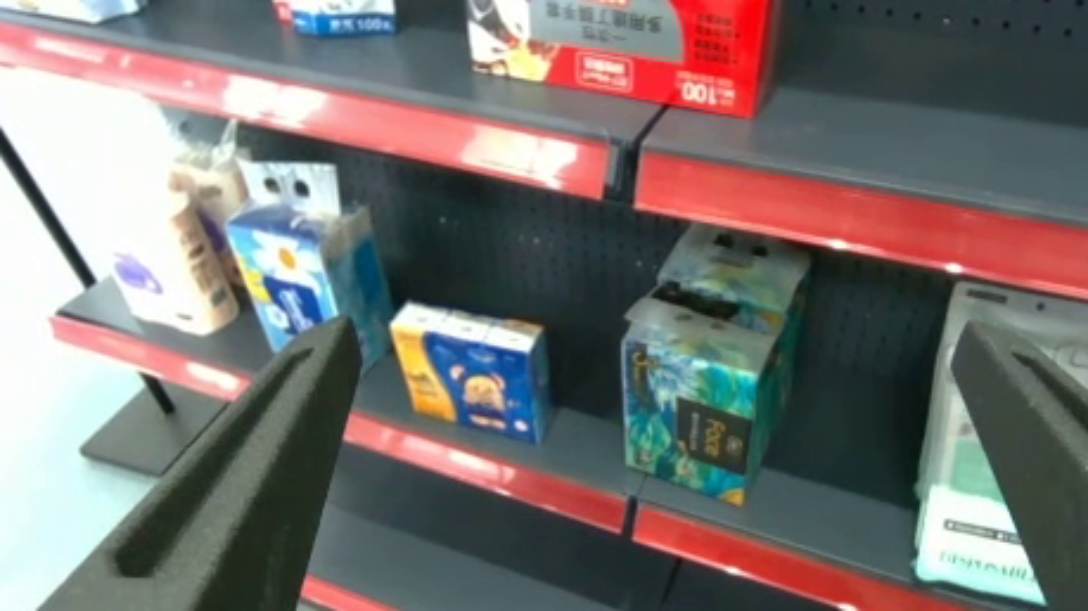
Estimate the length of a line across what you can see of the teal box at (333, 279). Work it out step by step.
Physical size ≈ 14.6 cm
Edge pixels: (255, 301), (381, 267)
Size in pixels = √((381 − 255)² + (301 − 267)²) = 131 px
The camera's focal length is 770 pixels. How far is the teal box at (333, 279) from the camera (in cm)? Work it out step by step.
Depth = focal length × physical size / size in pixels = 770 × 14.6 / 131 = 85.8 cm
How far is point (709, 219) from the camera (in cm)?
52.7
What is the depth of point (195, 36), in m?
0.664
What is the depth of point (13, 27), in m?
0.699
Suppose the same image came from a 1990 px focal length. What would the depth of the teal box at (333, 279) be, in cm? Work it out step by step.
Depth = focal length × physical size / size in pixels = 1990 × 14.6 / 131 = 221.8 cm
